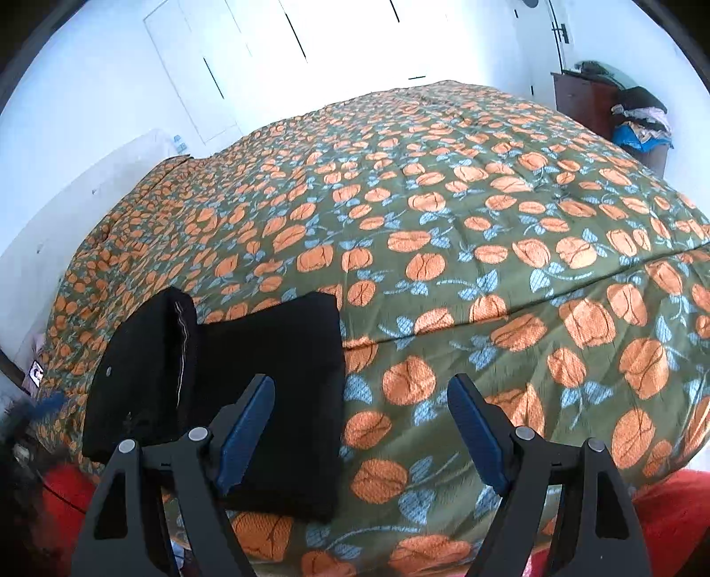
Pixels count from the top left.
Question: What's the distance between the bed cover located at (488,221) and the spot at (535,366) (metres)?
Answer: Approx. 0.183 m

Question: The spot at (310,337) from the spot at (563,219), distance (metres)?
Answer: Approx. 0.302 m

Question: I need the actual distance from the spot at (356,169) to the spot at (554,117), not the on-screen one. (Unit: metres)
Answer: Approx. 0.631 m

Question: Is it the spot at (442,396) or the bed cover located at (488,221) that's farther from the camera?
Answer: The bed cover located at (488,221)

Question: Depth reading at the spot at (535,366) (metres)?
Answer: Approx. 0.150 m

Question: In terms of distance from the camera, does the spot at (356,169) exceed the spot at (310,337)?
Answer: Yes

